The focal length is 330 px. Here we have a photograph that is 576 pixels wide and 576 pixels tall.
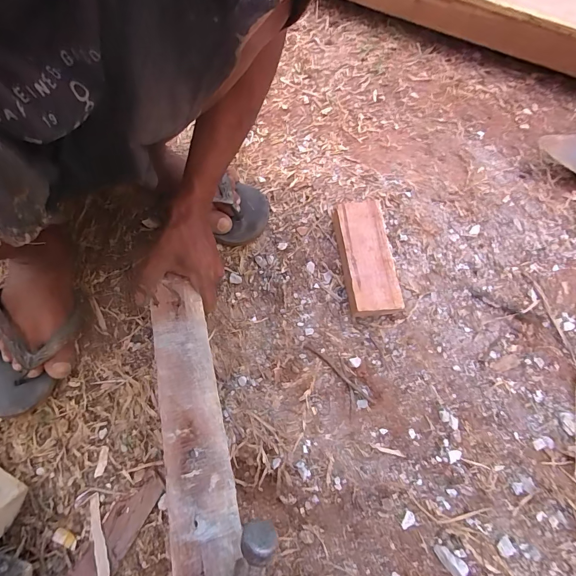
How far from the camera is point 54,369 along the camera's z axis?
1.221ft

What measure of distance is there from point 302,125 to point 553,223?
407 millimetres

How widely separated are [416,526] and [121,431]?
0.332 m

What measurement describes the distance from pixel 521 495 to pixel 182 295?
1.336 feet

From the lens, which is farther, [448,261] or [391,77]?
[391,77]

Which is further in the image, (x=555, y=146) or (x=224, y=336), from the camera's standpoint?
(x=555, y=146)

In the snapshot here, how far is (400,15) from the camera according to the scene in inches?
25.49

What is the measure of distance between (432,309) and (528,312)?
0.116m

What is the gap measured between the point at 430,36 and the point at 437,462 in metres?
0.729

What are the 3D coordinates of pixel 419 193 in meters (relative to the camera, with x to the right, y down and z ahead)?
(0.193, -0.142, 0.518)

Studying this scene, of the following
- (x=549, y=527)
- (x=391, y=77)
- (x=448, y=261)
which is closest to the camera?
(x=549, y=527)

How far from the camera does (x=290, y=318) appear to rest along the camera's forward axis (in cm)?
42.6

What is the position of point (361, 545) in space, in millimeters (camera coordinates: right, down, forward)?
(72, 261, 347)

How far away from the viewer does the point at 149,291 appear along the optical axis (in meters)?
0.341

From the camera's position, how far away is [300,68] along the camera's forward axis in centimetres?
62.8

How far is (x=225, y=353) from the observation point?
406 millimetres

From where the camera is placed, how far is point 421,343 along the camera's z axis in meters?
0.422

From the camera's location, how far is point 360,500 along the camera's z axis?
35.8 cm

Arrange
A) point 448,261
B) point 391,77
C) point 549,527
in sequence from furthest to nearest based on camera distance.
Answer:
1. point 391,77
2. point 448,261
3. point 549,527

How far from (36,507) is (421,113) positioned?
2.573ft

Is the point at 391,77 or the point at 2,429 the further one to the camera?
the point at 391,77

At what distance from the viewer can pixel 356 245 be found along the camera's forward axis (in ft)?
1.415

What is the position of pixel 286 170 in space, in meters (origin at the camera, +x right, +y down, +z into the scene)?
(-0.006, -0.186, 0.525)
